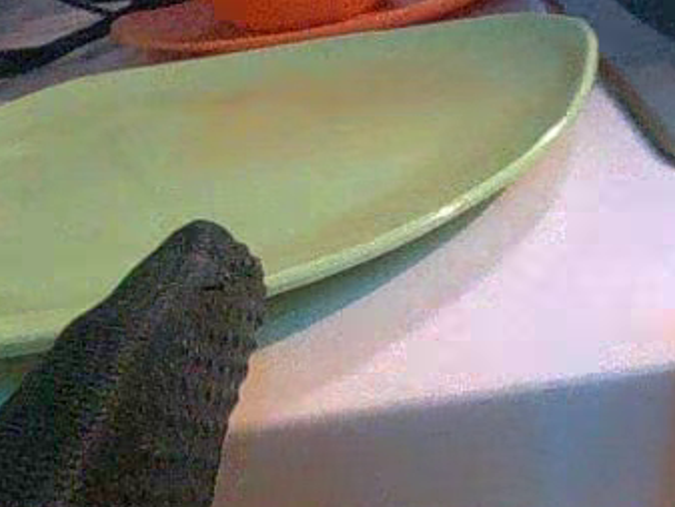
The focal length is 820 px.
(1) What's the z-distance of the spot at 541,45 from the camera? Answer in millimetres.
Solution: 262 mm.
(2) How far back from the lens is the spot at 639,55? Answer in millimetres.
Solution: 274 mm.
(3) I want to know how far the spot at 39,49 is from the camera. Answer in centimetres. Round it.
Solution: 50 cm.
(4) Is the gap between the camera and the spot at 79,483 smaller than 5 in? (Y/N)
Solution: Y.
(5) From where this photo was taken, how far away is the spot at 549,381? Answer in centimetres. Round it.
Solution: 14 cm.
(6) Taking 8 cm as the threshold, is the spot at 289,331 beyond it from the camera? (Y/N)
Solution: Y.
